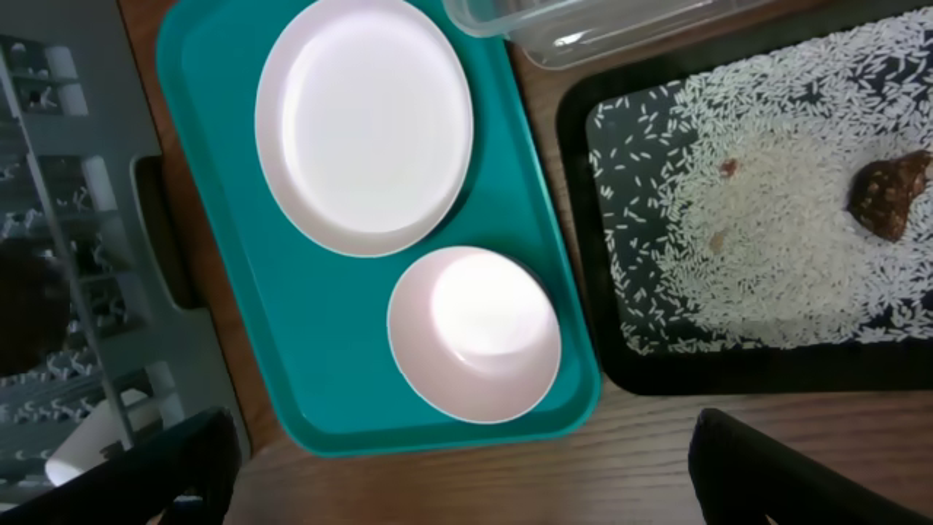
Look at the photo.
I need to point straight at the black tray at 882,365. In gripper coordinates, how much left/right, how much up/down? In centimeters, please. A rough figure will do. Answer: 23 right; 9 down
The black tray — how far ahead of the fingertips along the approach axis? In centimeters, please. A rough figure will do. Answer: 14
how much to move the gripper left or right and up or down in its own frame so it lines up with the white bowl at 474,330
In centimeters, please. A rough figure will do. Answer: 1 right; 12 down
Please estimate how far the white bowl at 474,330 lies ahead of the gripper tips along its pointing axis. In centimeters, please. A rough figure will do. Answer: 23
